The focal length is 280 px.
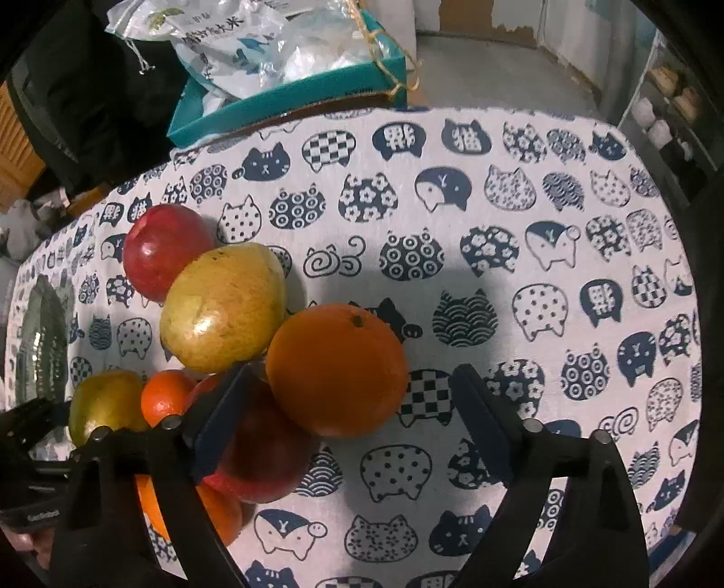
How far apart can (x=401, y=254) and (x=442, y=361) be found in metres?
0.070

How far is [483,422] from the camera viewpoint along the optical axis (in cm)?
7.8

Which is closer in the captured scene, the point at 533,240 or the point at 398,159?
the point at 533,240

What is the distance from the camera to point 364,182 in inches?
7.19

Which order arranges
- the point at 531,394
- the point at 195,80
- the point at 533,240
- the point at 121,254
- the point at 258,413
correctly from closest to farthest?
the point at 258,413 → the point at 531,394 → the point at 533,240 → the point at 121,254 → the point at 195,80

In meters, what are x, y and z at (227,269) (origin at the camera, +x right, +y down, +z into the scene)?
(-0.059, -0.011, 0.125)

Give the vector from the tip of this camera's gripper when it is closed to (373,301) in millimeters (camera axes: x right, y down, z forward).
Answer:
(13, -31, 39)

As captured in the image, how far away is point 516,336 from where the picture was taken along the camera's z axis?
14.4cm

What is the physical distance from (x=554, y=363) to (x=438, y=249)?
0.343 ft

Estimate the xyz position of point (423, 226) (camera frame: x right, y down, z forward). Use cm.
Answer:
(4.8, -4.3, 17.3)

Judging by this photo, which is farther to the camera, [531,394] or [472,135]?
[472,135]

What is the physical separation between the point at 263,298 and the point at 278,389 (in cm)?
4.3

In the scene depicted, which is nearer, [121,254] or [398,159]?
[398,159]

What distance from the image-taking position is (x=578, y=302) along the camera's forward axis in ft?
0.453

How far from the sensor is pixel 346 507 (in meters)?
0.127

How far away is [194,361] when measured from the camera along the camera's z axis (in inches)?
4.57

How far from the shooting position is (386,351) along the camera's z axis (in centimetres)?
11.5

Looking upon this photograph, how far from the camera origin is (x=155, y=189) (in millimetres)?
218

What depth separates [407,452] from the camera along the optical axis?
136 millimetres

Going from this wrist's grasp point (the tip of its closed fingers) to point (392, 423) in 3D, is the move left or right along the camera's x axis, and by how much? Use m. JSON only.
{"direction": "right", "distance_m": 0.023}

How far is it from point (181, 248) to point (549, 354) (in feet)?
0.767

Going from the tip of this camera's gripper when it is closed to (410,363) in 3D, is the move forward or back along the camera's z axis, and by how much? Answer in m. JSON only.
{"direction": "forward", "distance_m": 0.024}

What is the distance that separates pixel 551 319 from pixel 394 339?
0.354 ft

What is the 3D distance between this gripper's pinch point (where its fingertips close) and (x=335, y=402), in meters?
0.026

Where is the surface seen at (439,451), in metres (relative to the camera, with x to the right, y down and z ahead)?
(0.050, 0.089, 0.133)

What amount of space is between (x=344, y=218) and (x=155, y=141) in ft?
2.136

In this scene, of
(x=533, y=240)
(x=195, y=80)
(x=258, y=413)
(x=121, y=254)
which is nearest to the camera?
(x=258, y=413)
